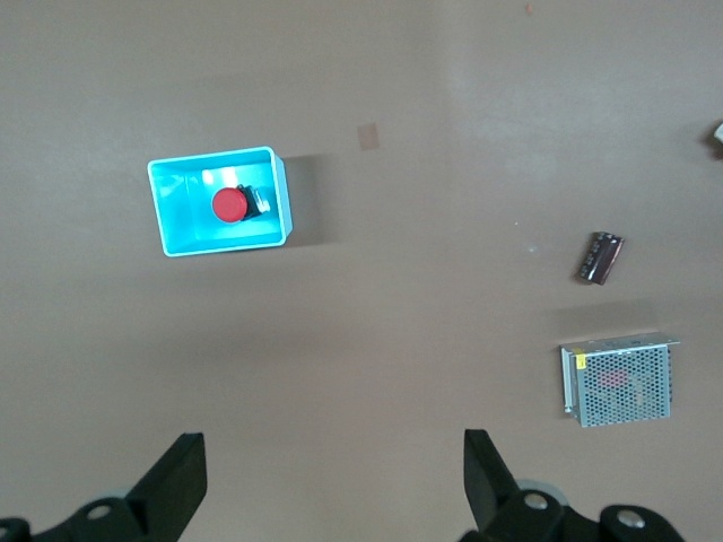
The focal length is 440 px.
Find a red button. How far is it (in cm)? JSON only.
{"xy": [229, 200], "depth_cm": 47.5}
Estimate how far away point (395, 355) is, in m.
0.584
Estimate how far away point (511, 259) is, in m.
0.552
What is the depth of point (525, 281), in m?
0.557
